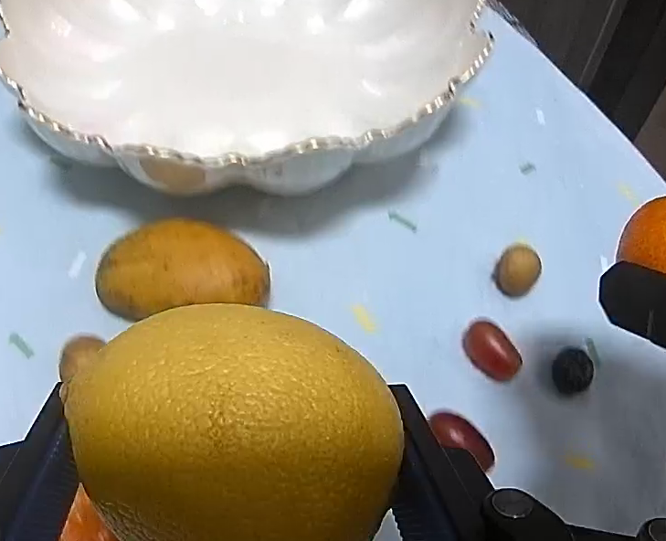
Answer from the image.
When you look at this picture and think about how far things are from the camera, which would you say is nearer, the point at x=626, y=122 or the point at x=419, y=178?
A: the point at x=626, y=122
B: the point at x=419, y=178

B

What's the depth of the point at x=123, y=461 in this frame?
A: 2.2 in
B: 3.1 in

B

The point at x=29, y=319 and the point at x=61, y=238: distance?
A: 1.9 in
B: 3.5 in

A

Guess how far the point at x=61, y=238 is from the lens.
A: 10.0 in
B: 20.6 in

A

Which is nearer to the camera, would you say: the point at x=29, y=319 or the point at x=495, y=506?
A: the point at x=495, y=506
B: the point at x=29, y=319

A

depth from camera for the point at x=330, y=382
A: 6.4 in
B: 3.4 in

B

